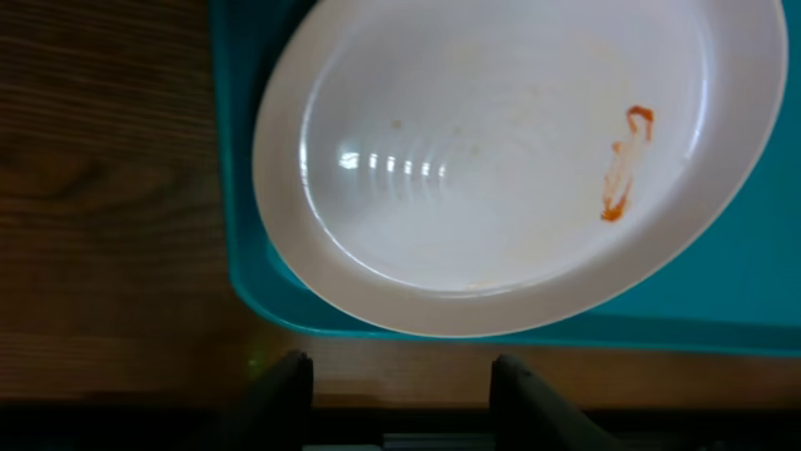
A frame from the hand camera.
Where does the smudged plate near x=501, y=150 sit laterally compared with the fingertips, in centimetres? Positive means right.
4.0
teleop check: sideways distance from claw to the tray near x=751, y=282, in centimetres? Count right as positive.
21.3
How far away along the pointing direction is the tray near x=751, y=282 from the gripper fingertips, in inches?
5.3
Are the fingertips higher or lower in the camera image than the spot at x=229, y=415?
higher
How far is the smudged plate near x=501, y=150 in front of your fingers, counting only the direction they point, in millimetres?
88
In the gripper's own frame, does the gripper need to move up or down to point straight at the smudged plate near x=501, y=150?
up
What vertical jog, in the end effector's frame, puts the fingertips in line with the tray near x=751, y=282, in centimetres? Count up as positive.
-6.6
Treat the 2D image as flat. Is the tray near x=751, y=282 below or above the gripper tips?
above
